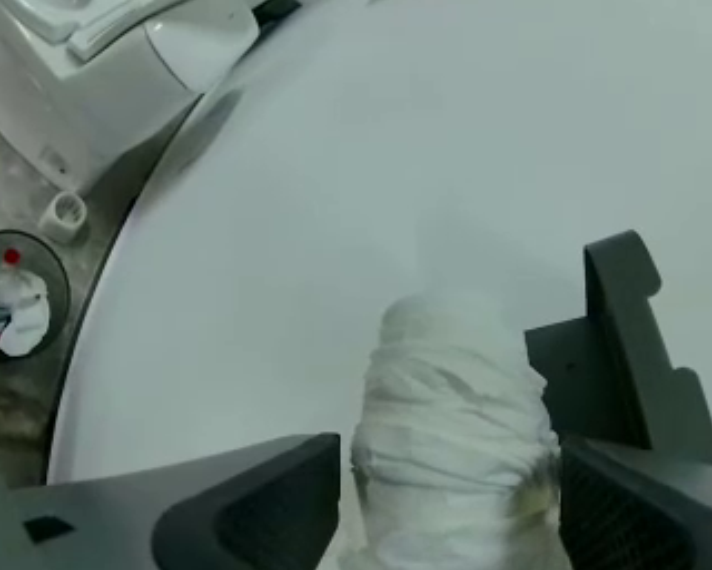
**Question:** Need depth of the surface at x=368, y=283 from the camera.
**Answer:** I'd estimate 0.296 m.

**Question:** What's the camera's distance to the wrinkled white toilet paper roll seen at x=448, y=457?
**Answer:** Maybe 0.081 m.

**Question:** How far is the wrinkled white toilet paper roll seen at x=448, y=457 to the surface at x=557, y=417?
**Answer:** Somewhere around 0.124 m.

